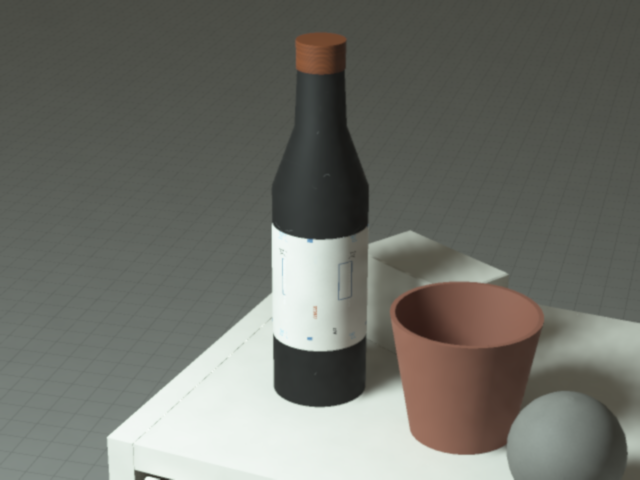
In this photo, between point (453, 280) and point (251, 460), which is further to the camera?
point (453, 280)

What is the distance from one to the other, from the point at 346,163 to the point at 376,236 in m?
1.073

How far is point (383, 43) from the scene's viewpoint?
2837 mm

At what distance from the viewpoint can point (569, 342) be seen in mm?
1040

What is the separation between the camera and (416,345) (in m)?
0.874

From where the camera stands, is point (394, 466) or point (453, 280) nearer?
point (394, 466)

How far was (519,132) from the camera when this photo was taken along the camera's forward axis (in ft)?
7.760

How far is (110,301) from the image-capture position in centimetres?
179.0

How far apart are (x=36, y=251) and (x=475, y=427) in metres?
1.135

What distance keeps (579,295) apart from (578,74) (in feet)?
3.047

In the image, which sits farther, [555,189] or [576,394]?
[555,189]

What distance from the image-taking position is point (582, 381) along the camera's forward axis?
0.988 meters

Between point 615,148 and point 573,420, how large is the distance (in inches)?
60.36

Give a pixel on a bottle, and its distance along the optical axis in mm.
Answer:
(320, 239), 910 mm

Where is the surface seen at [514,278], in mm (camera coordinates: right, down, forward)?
(239, 47, 1856)

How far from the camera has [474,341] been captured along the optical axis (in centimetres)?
94.7

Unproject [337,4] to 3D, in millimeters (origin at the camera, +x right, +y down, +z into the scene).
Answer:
(36, -485, 3109)

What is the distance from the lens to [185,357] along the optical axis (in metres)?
1.659
